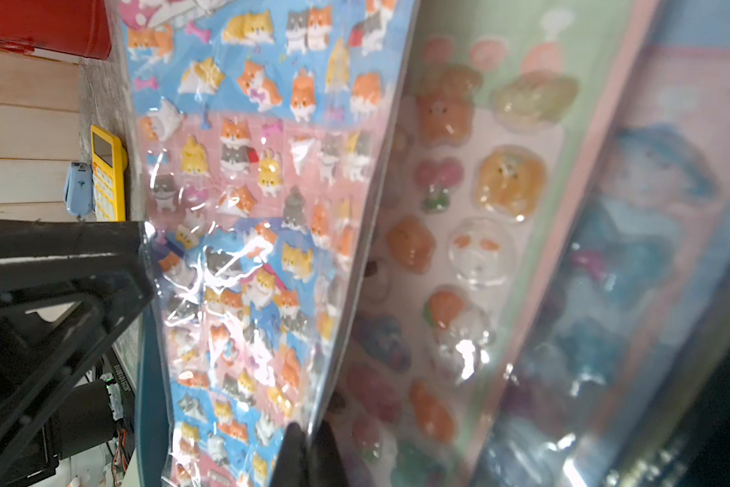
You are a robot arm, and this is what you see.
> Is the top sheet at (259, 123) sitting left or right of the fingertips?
left
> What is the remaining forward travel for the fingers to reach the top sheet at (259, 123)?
4.7 centimetres
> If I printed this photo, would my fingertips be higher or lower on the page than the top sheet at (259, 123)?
lower
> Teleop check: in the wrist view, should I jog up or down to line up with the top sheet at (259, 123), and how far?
6.3 centimetres up
